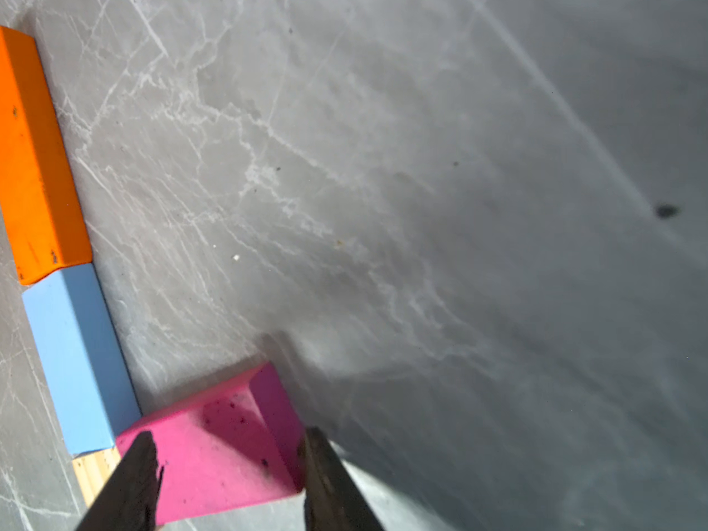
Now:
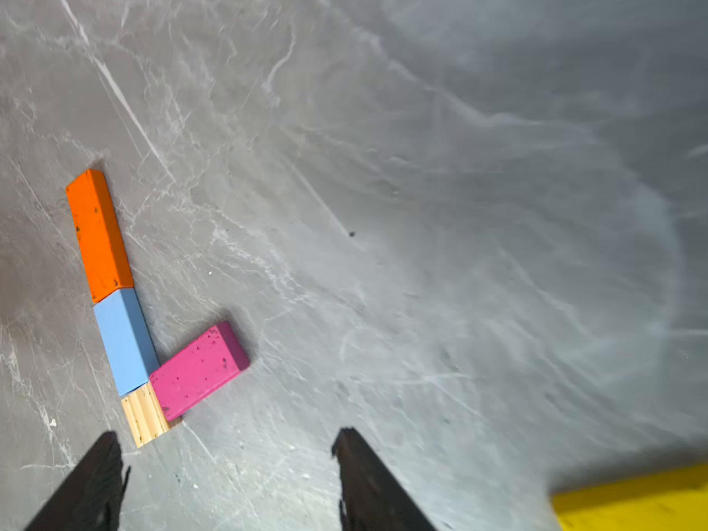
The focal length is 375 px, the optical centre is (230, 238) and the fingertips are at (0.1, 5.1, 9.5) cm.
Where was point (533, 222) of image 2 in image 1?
out of view
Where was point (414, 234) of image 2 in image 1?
out of view
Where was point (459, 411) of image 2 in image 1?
out of view
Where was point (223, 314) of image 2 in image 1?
[262, 347]
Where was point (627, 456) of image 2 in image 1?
out of view
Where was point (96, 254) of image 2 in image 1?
[20, 198]
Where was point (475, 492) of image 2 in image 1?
out of view
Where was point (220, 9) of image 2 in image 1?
out of view
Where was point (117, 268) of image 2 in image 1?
[57, 230]
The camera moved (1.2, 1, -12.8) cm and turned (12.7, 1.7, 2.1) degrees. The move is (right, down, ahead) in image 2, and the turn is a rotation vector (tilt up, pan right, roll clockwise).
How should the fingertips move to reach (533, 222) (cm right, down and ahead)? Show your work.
Same point in image 1: out of view, so can't triangulate
Estimated depth ~ 16.0 cm
Right of the camera = (x - centre x) * depth / focal length = (533 - 230) * 16.0 / 375 = 12.9 cm
Down from the camera = (y - centre y) * depth / focal length = (222 - 238) * 16.0 / 375 = -0.7 cm
From the fingertips = (right, down, depth) - fingertips = (12.9, -0.7, 16.0) - (0.1, 5.1, 9.5) = (12.8, -5.8, 6.5) cm
Would the fingertips close on that exact spot? no
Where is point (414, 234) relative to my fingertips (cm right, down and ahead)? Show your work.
Same point in image 1: out of view, so can't triangulate
Estimated depth ~ 18.2 cm
Right of the camera = (x - centre x) * depth / focal length = (414 - 230) * 18.2 / 375 = 8.9 cm
Down from the camera = (y - centre y) * depth / focal length = (234 - 238) * 18.2 / 375 = -0.2 cm
From the fingertips = (right, down, depth) - fingertips = (8.9, -0.2, 18.2) - (0.1, 5.1, 9.5) = (8.8, -5.3, 8.7) cm
Would the fingertips close on that exact spot? no
